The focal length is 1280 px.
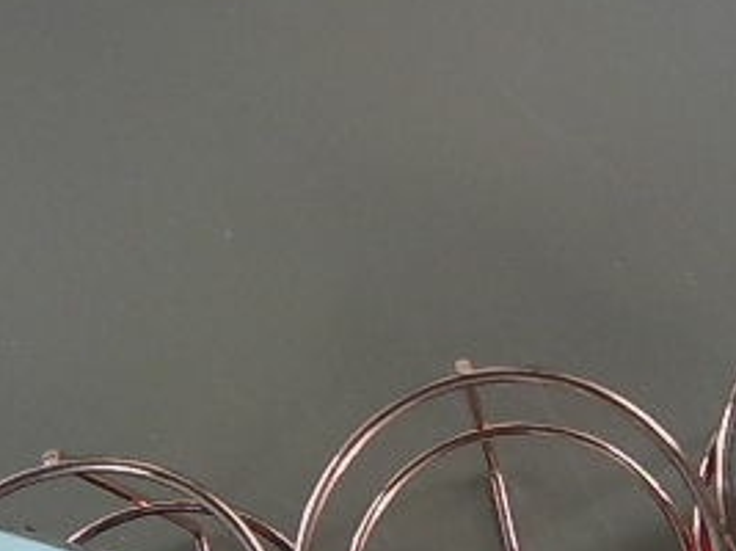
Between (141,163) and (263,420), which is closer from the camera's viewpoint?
(263,420)

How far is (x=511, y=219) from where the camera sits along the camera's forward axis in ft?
1.293

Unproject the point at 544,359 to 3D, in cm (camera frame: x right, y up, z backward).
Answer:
(5.2, -2.5, -37.8)

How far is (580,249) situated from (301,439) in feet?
0.334

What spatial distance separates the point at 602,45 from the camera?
409 mm

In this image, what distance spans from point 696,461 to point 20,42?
0.258 m

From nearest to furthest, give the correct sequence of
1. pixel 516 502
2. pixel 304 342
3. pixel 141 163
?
pixel 516 502
pixel 304 342
pixel 141 163

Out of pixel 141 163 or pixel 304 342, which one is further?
pixel 141 163

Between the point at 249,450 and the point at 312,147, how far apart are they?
99mm

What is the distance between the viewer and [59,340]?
15.83 inches

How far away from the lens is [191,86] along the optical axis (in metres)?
0.425

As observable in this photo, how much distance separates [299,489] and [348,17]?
6.11 inches

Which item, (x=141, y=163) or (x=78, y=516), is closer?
(x=78, y=516)

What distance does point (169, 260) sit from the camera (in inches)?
15.98

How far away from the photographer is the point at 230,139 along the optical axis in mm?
417

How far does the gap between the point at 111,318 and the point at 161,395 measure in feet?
0.099

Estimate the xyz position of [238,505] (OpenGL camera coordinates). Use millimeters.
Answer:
(-38, -67, -377)

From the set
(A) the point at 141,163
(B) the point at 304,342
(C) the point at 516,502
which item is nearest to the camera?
(C) the point at 516,502

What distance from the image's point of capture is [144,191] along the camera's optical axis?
415 millimetres

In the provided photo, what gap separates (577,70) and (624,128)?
2.5cm

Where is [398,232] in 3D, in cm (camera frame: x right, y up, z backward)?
(0.9, 1.3, -39.8)

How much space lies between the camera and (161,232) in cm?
40.9

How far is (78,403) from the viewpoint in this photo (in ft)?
1.293
